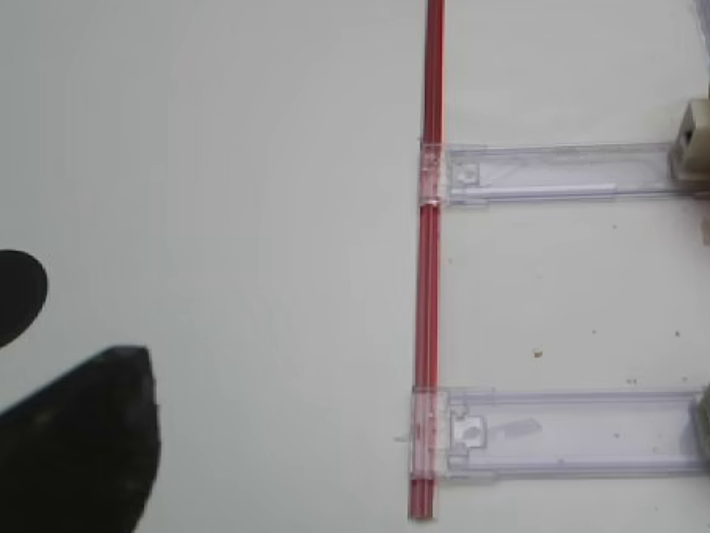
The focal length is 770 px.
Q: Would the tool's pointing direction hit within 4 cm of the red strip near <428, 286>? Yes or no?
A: no
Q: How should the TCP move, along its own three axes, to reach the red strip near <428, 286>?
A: 0.6 cm left, 9.8 cm down and 23.5 cm forward
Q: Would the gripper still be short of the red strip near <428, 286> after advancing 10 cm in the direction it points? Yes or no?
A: yes
